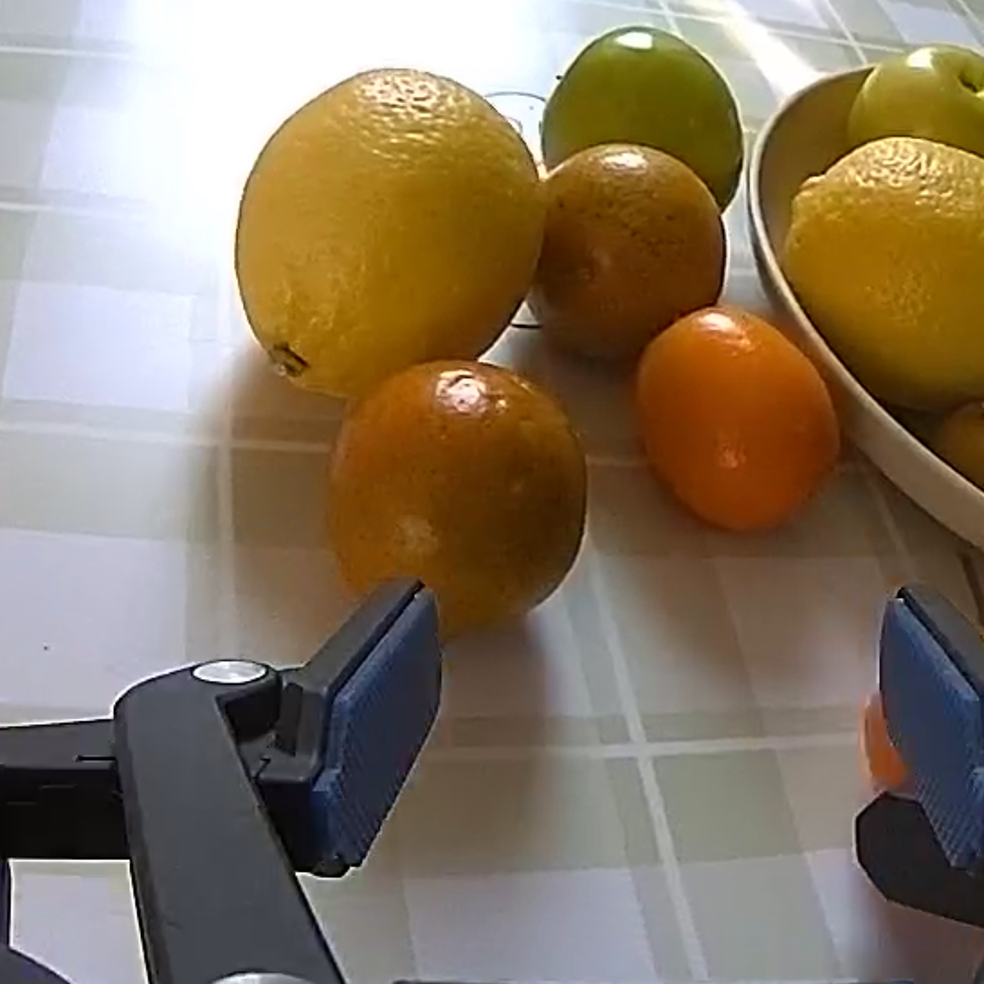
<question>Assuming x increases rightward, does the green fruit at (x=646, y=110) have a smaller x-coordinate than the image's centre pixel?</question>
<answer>No</answer>
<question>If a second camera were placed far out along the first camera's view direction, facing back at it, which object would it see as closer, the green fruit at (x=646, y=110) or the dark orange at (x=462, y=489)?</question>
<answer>The green fruit</answer>
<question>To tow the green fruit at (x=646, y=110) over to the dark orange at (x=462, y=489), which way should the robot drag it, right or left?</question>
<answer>Left</answer>
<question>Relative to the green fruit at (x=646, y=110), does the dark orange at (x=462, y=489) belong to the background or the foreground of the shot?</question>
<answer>The foreground</answer>
